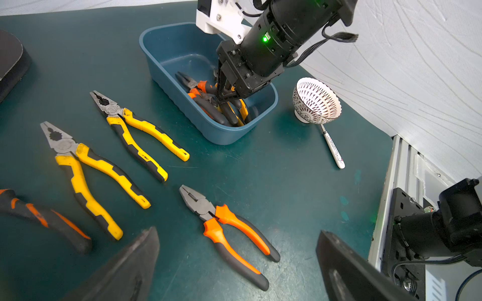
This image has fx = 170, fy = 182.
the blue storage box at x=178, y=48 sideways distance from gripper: left by 4.9 inches
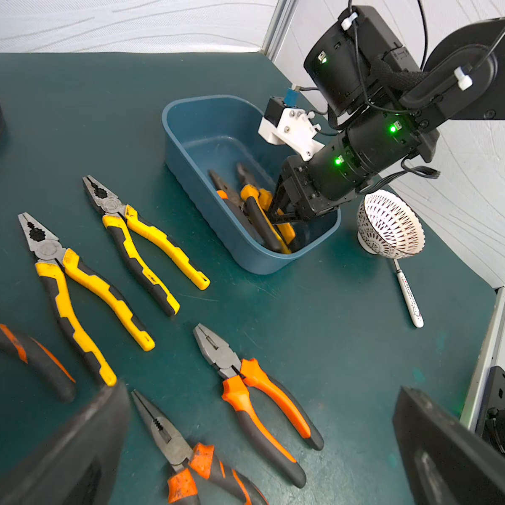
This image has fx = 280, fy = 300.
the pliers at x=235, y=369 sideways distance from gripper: left by 1.1 inches
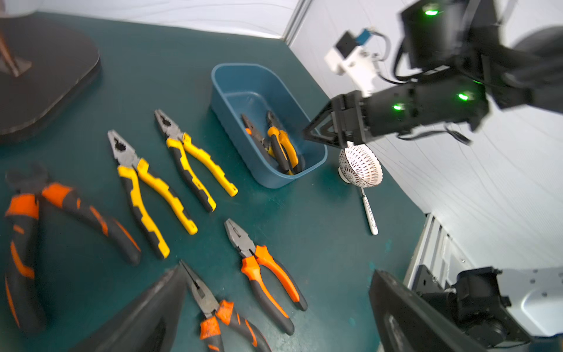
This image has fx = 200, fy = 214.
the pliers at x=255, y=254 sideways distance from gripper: left by 1.3 inches
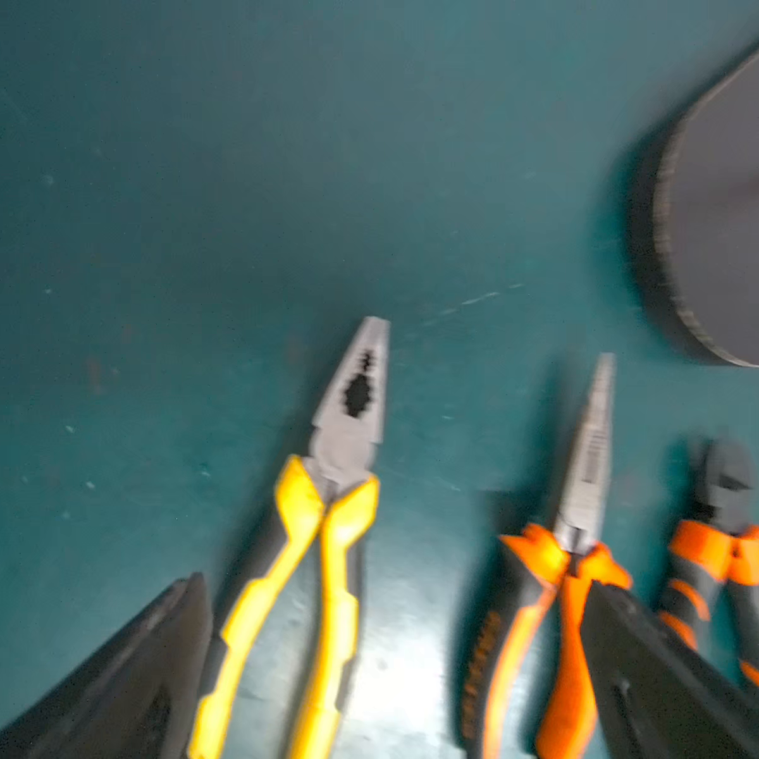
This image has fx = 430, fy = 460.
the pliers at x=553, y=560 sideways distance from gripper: right by 2.4 inches
